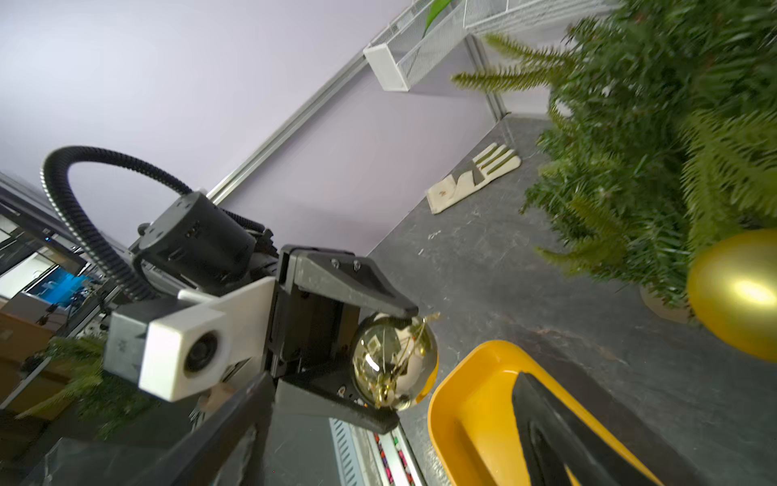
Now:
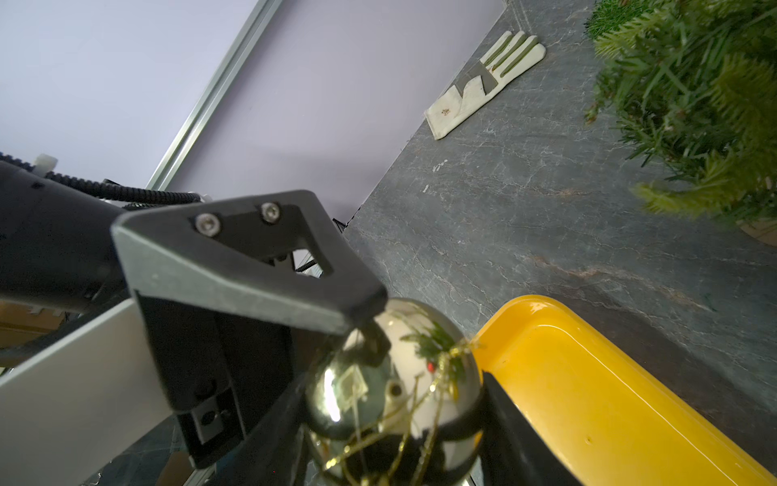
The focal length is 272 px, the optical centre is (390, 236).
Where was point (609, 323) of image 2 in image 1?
[558, 372]
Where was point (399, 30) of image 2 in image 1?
[412, 129]
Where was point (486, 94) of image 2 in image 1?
[475, 185]
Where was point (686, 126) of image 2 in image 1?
[564, 222]
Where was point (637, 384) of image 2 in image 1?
hidden
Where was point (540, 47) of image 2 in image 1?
[517, 159]
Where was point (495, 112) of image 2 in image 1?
[481, 200]
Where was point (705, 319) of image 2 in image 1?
[624, 371]
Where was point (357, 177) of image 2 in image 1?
[362, 235]
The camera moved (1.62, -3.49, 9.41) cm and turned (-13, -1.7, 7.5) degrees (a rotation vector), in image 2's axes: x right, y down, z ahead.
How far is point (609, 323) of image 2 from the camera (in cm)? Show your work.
Match in image 1: (558, 372)
Lens distortion: small, but non-square pixels can throw off triangulation
Estimated depth ≈ 30.1 cm
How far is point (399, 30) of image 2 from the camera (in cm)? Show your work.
Match in image 1: (412, 129)
Lens distortion: small, but non-square pixels can throw off triangulation
Estimated depth ≈ 61.6 cm
